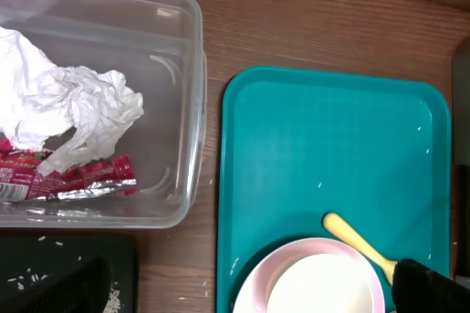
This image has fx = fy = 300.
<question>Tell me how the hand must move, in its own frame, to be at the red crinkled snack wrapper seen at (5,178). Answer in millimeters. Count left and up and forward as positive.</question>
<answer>+215, -50, +153</answer>
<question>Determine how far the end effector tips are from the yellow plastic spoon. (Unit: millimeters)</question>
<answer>282</answer>
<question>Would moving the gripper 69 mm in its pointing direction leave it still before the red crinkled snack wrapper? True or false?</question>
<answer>true</answer>
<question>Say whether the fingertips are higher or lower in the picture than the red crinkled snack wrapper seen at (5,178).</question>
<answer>lower</answer>
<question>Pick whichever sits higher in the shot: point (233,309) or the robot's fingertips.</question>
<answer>the robot's fingertips</answer>
